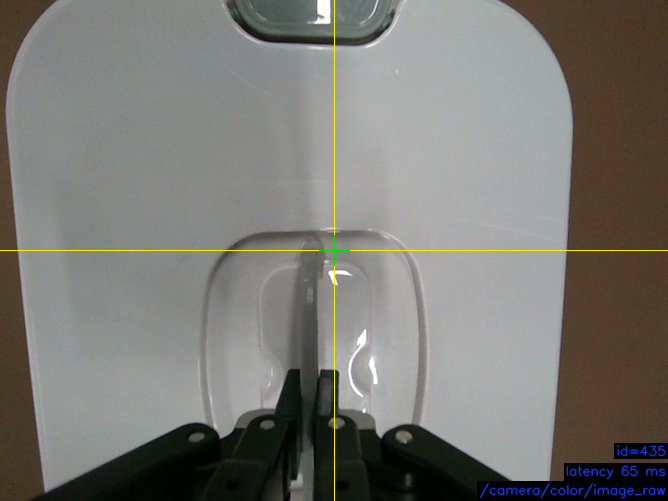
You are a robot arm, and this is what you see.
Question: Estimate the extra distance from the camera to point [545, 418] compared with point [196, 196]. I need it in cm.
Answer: 4.0 centimeters

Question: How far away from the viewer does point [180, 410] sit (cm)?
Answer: 17.8 centimeters

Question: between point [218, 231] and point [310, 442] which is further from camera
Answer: point [218, 231]

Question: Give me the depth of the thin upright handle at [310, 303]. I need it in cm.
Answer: 16.5 centimeters

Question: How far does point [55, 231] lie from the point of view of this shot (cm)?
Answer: 15.9 centimeters

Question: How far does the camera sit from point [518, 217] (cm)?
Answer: 18.1 centimeters

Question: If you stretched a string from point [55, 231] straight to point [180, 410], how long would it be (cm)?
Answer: 9.1 centimeters

